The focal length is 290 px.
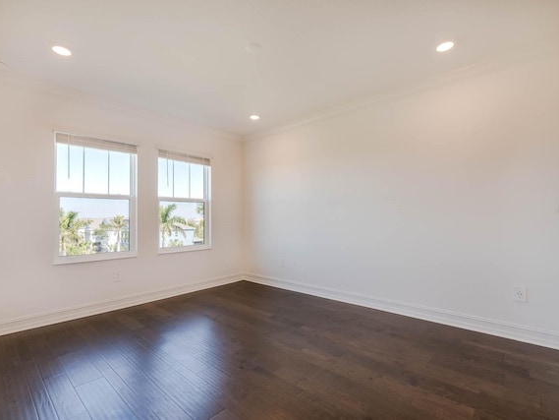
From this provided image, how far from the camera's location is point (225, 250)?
195 inches

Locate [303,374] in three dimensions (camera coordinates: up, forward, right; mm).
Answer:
(-1199, 2094, 172)

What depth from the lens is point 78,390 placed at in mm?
1901

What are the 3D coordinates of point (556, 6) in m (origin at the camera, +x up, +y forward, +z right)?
(1.46, 2.08, 2.00)

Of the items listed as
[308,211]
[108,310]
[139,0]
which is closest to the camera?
[139,0]

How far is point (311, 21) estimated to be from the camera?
2.18 meters

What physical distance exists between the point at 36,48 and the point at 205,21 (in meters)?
1.57

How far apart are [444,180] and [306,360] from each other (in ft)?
7.48

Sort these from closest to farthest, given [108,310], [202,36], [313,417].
[313,417], [202,36], [108,310]

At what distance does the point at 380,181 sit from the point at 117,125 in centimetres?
340

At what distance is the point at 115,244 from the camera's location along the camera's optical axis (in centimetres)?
368

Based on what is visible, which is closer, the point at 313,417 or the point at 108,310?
the point at 313,417

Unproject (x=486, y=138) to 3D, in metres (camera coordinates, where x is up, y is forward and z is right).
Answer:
(0.69, 2.79, 2.01)

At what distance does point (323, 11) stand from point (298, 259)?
3.21 metres

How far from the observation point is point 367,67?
2.86 metres

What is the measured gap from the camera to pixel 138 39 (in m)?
2.37

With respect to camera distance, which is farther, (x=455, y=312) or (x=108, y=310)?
(x=108, y=310)

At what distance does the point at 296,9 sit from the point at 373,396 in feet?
8.79

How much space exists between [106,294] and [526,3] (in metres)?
4.84

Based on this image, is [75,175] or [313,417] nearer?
[313,417]

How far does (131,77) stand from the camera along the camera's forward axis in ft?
9.79

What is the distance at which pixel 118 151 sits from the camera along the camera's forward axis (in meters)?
3.66

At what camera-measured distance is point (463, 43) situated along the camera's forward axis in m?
2.49
